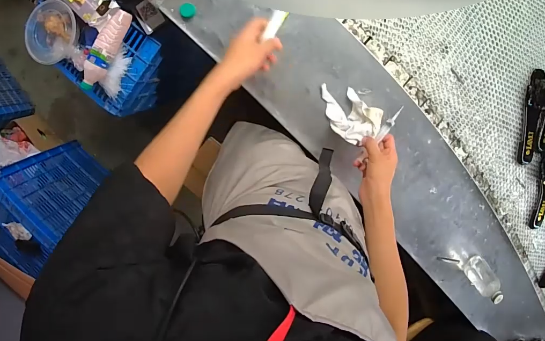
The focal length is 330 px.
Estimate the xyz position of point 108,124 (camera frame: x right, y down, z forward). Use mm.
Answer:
(-840, -217, 1539)

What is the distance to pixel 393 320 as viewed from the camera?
0.45m

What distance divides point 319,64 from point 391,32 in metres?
0.19

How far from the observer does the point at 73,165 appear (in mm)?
1399

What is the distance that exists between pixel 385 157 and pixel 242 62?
0.31 metres

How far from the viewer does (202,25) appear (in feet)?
2.10

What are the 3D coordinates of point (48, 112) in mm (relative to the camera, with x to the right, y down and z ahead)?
(-1289, -293, 1565)

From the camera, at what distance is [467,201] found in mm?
739

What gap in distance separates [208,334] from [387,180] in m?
0.47

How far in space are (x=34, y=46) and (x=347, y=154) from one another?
874mm

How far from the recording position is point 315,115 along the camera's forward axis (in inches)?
27.10

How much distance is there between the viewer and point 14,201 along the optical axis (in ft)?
3.10

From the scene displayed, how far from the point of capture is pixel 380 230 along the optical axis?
54.7 cm

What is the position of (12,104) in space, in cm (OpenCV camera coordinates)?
(-140.0, -29.8, 135.5)

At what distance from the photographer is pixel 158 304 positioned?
20.5 cm

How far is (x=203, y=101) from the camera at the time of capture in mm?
473
